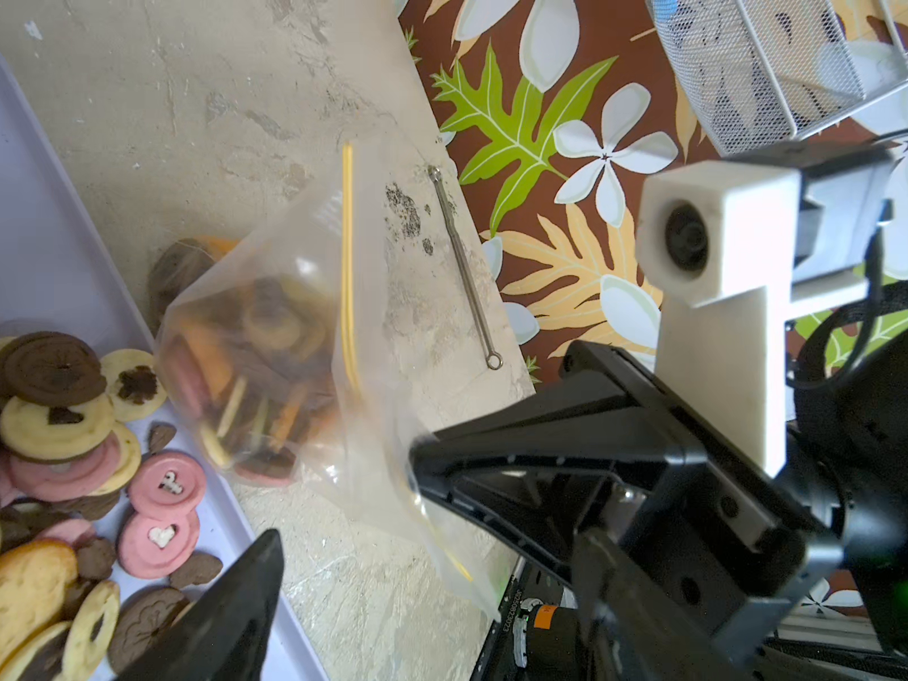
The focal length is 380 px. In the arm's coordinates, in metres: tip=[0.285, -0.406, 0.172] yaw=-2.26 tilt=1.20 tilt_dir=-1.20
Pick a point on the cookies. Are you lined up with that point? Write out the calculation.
Cookies: at (50, 413)
Going straight down, the gripper lands at: (187, 553)
Offset right in the image: about -0.066 m
Offset up in the image: about 0.043 m
Image right, in the arm's axes = (cos(yaw), sin(yaw)) = (cos(-2.26), sin(-2.26)) = (-0.636, -0.772)
Image up, in the arm's axes = (-sin(yaw), cos(yaw)) = (0.772, -0.636)
Move = offset right * image right + offset up * image up = -0.066 * (-0.636, -0.772) + 0.043 * (0.772, -0.636) = (0.075, 0.024) m
Target = tip + move = (0.285, -0.406) + (0.075, 0.024) = (0.360, -0.382) m
Length of the move = sqrt(0.075^2 + 0.024^2) = 0.079 m
Lined up (within 0.02 m)? 0.079 >= 0.02, so no
